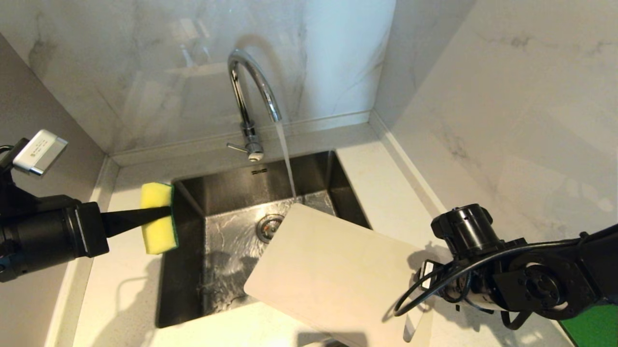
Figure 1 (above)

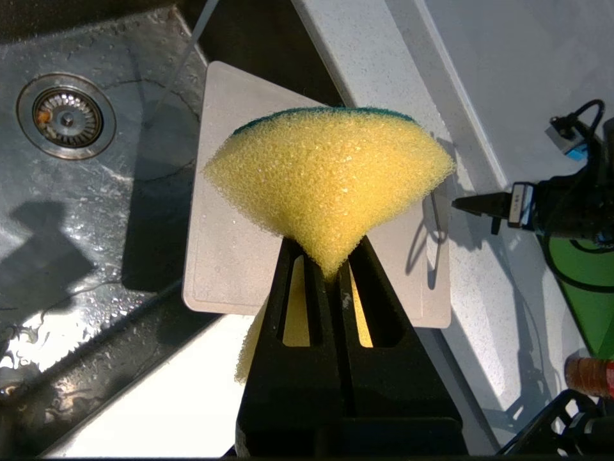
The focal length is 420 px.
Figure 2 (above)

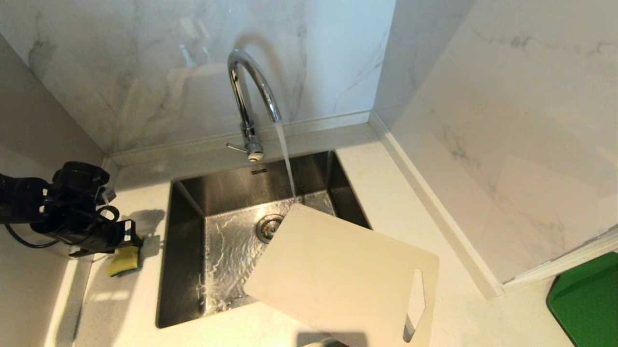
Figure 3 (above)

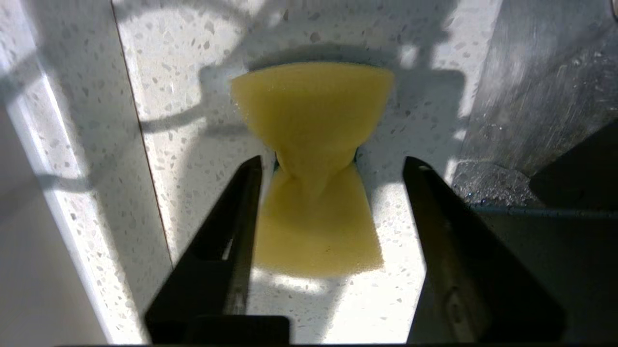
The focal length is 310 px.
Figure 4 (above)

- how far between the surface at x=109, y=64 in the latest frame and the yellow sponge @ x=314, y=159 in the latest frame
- approximately 9.1 cm
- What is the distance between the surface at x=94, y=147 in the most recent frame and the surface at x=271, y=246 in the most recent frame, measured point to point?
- approximately 8.0 cm
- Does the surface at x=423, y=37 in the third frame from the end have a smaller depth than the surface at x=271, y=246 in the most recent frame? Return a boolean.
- false
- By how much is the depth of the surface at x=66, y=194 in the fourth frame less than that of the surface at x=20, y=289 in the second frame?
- 24.0 cm
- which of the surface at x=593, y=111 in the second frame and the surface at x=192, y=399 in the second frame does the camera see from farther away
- the surface at x=593, y=111 in the second frame
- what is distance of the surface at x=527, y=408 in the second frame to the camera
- approximately 56.6 cm
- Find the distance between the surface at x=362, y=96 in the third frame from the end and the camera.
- approximately 42.6 cm
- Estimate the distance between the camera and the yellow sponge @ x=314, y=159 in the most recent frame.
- approximately 11.6 cm
